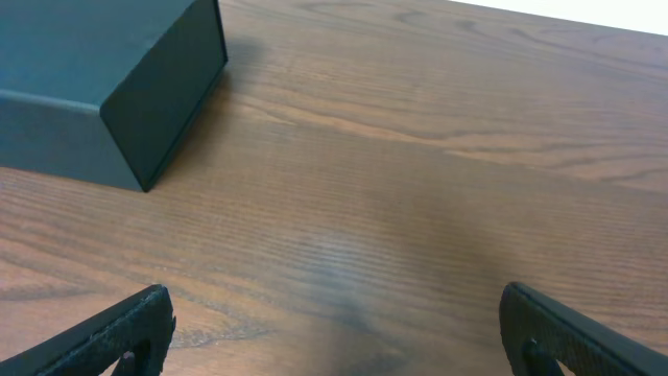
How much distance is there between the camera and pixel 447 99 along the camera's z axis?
0.363 meters

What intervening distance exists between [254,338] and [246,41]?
1.100ft

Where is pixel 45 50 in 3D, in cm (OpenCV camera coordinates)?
(-18.5, -8.8, 21.8)

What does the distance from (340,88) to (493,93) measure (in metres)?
0.172

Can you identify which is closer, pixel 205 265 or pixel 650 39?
pixel 205 265

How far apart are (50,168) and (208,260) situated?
0.143 metres

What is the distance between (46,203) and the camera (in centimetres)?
24.2

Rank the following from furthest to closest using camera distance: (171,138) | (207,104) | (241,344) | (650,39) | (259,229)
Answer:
(650,39) → (207,104) → (171,138) → (259,229) → (241,344)

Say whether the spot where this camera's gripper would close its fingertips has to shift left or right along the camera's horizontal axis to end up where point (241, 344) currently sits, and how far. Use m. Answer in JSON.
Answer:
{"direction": "left", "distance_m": 0.052}

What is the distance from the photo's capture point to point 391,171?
29.1cm

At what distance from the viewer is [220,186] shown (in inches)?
10.46

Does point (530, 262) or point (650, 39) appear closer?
point (530, 262)

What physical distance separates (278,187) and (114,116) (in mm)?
119

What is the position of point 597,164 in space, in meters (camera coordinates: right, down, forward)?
(0.253, -0.020, 0.319)

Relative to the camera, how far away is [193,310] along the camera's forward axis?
8.11 inches

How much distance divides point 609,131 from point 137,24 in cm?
45.2

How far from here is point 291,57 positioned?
15.23 inches

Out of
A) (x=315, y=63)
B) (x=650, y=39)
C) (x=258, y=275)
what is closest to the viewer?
(x=258, y=275)

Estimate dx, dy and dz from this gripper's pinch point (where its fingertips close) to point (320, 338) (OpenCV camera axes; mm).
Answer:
(-6, 57, 107)

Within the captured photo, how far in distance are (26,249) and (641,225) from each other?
0.460m

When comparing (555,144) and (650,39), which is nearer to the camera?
(555,144)

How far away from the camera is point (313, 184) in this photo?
27.5cm

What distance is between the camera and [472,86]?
383mm

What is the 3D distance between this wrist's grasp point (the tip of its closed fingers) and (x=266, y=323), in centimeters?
12.7

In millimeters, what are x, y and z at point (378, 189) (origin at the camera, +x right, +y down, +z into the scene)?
(39, 3, 278)

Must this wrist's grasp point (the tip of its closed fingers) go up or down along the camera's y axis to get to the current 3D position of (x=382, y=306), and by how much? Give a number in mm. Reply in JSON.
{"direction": "down", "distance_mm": 43}

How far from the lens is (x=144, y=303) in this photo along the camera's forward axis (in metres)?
0.082
